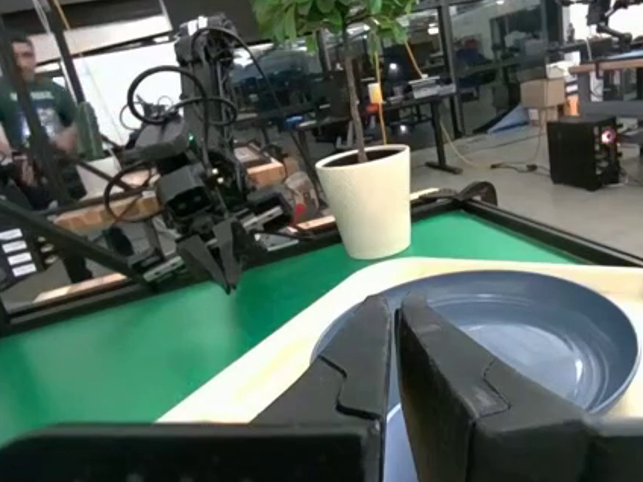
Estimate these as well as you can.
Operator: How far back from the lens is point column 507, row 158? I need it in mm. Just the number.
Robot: 4683
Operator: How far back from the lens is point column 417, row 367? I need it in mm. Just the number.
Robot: 82
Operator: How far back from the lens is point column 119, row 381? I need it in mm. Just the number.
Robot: 524
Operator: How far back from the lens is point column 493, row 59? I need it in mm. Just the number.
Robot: 5299
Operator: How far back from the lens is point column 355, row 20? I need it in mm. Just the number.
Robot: 565
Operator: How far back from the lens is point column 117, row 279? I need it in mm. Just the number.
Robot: 810
